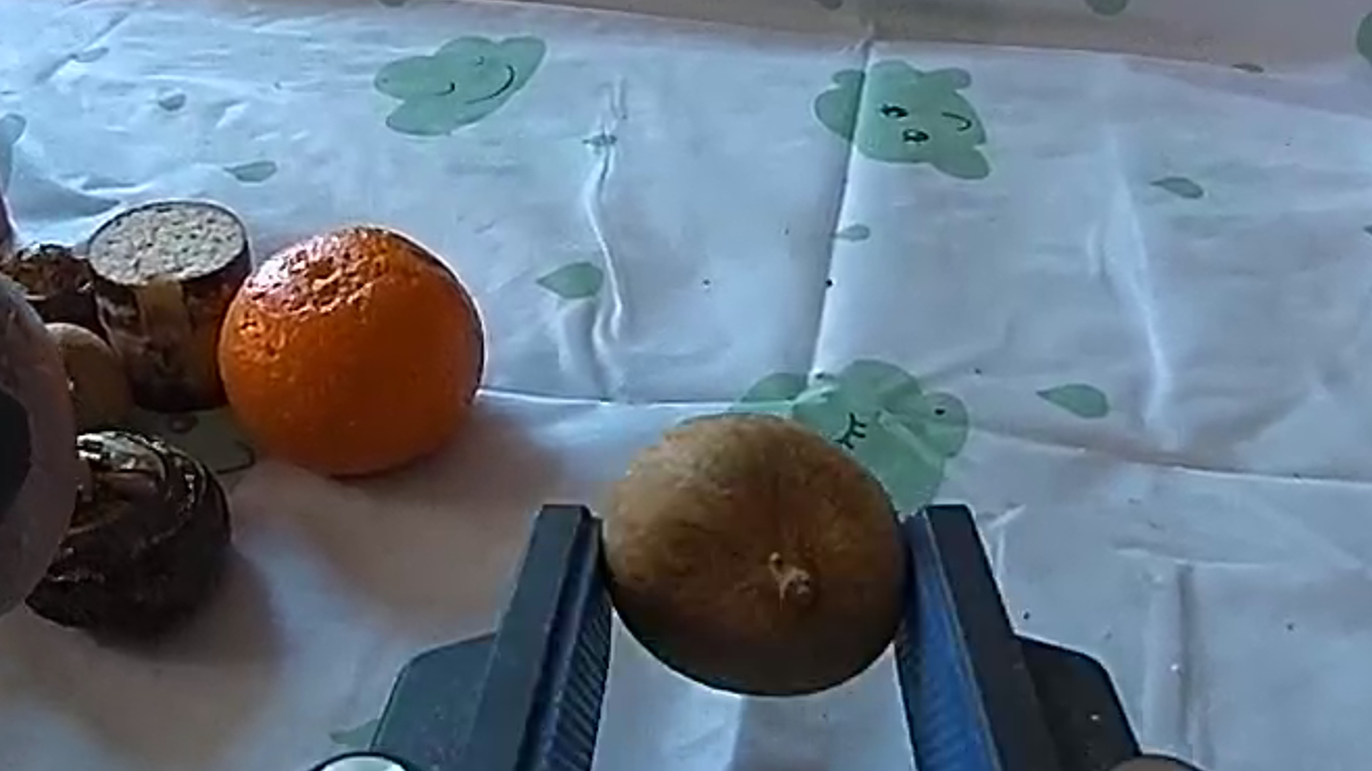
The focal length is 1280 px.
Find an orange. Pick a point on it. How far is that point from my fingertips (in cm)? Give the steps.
Where the fingertips would meet: pixel (751, 565), depth ≈ 12.9 cm
Orange: pixel (349, 353), depth ≈ 20.3 cm
Forward = object depth - fingertip depth = 20.3 - 12.9 = 7.4 cm
Right of the fingertips ≈ -6.5 cm
Down from the fingertips ≈ -1.3 cm
Total distance = sqrt(forward^2 + right^2 + down^2) = sqrt(7.4^2 + (-6.5)^2 + (-1.3)^2) = 9.9 cm
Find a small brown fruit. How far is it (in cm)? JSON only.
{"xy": [94, 380], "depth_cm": 20.7}
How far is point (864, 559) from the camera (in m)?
0.107
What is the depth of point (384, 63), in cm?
36.5
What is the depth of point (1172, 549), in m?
0.206
